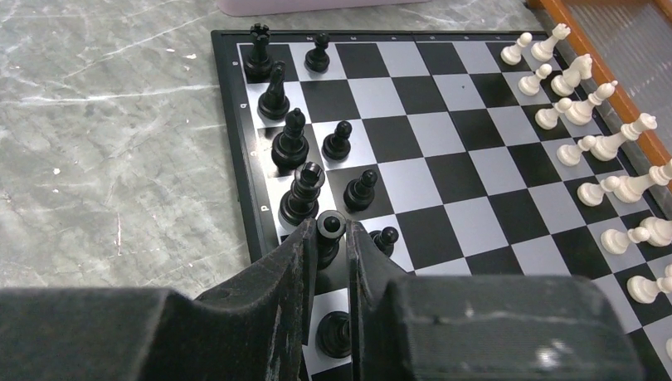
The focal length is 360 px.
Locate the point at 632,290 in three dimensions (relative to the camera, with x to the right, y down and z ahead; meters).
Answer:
(0.176, 0.059, 0.208)

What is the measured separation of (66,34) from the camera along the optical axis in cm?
21.8

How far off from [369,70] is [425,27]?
0.320 feet

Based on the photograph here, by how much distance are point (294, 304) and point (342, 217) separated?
0.056 metres

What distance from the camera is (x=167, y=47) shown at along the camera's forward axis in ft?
0.755

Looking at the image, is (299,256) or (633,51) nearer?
(299,256)

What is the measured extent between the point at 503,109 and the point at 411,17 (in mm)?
115

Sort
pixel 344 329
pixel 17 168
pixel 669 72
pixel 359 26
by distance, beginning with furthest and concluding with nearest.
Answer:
pixel 669 72, pixel 359 26, pixel 17 168, pixel 344 329

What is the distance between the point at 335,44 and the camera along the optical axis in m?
0.243

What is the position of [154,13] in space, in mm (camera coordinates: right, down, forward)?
(-121, -118, 240)

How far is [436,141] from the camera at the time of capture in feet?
0.741

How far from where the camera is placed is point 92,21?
226 millimetres

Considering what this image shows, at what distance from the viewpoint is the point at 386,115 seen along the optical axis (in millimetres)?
225

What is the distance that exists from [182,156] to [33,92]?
0.087 m

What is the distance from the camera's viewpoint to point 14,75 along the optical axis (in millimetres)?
199

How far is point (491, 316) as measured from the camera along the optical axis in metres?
0.032

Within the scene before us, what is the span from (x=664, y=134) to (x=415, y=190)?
0.910ft

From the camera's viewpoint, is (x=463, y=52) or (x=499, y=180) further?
(x=463, y=52)

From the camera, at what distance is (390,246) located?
0.594 ft

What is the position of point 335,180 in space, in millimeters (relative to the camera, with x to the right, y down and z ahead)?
(0, -5, 197)

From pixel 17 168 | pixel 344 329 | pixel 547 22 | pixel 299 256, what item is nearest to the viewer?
pixel 299 256

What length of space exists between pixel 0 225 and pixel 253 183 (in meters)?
0.114

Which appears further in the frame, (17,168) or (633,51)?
(633,51)
